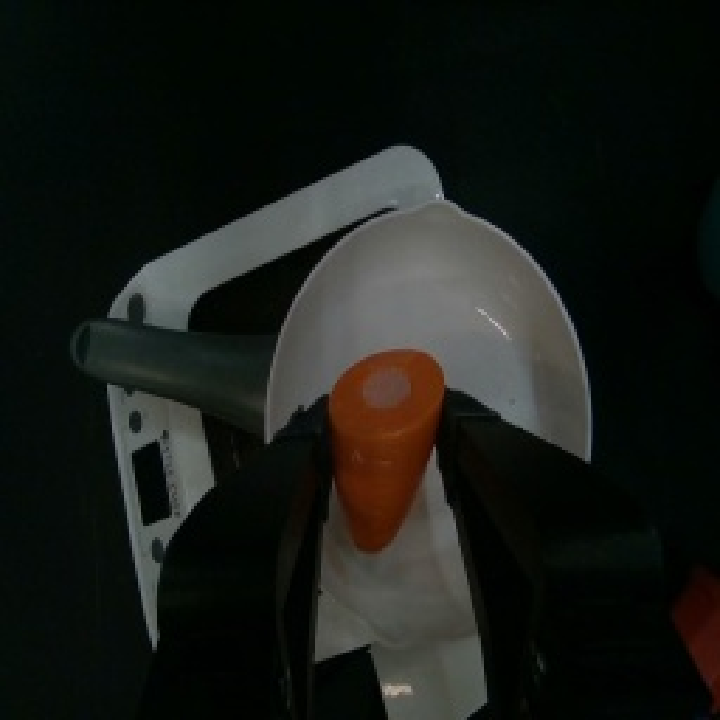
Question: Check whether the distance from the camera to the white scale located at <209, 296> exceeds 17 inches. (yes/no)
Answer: no

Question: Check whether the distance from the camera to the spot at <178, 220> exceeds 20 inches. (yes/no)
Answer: no

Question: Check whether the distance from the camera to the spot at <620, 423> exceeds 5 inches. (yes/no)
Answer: yes

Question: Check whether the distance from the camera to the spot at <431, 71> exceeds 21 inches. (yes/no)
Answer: no

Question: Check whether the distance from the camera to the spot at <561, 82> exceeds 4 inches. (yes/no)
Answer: yes

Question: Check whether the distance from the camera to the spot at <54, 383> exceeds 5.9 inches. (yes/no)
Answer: yes

